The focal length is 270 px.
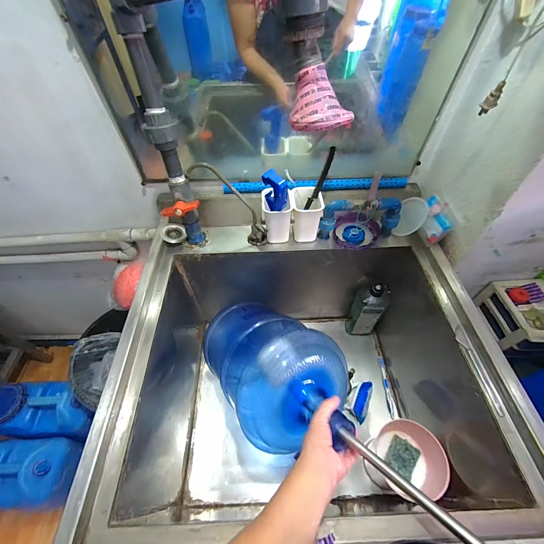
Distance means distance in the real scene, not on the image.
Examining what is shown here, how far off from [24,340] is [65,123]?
114.4 cm

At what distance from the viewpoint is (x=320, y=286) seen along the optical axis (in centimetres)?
114.7

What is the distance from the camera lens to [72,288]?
3.613 ft

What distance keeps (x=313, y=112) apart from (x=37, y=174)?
30.85 inches

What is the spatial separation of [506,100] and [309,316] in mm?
740

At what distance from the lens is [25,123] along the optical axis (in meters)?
0.61

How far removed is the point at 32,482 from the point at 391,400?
1056 millimetres

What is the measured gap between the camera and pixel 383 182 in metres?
0.72

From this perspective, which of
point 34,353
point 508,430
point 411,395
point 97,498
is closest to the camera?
point 97,498

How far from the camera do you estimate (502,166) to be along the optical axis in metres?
0.50

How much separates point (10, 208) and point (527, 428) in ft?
4.16

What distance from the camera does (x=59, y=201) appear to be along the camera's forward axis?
755 mm

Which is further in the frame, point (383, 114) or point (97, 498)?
point (383, 114)

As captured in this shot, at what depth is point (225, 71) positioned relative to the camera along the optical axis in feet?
7.47

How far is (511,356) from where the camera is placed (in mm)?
680

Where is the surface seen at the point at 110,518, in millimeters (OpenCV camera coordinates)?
(-229, 350, 383)

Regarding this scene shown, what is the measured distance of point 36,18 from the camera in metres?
0.47

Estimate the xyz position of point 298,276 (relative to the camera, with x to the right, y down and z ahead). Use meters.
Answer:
(0.113, 0.019, 1.154)

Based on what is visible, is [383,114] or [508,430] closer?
[508,430]

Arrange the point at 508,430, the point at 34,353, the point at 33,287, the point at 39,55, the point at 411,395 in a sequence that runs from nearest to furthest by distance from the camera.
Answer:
the point at 508,430
the point at 39,55
the point at 411,395
the point at 33,287
the point at 34,353

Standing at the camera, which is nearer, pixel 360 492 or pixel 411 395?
pixel 360 492

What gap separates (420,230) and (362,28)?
5.391ft

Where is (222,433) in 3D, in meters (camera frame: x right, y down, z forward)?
(-0.143, 0.466, 0.780)
